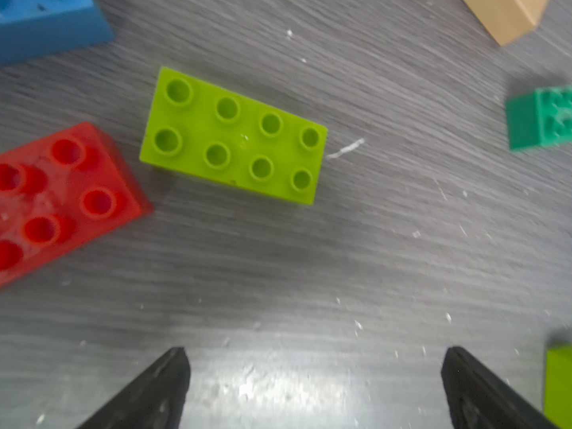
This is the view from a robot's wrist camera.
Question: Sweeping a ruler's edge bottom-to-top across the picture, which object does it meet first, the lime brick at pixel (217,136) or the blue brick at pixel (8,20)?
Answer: the lime brick

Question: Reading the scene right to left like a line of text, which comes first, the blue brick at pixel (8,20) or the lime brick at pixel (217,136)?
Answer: the lime brick

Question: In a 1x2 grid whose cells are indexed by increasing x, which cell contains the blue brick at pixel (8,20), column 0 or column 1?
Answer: column 0

